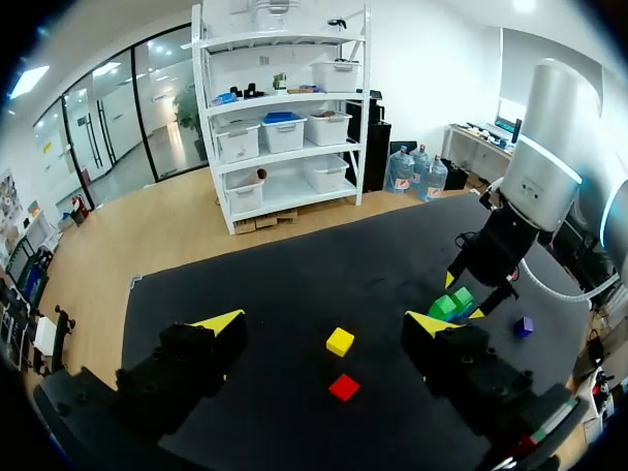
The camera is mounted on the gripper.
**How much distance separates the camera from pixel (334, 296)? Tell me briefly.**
Somewhere near 382 mm.

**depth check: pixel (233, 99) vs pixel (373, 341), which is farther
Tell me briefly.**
Pixel (233, 99).

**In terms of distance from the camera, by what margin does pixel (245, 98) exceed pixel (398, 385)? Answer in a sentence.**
Pixel (245, 98) is 971 mm farther back.

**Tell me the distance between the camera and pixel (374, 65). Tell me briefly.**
Maybe 1517 mm.

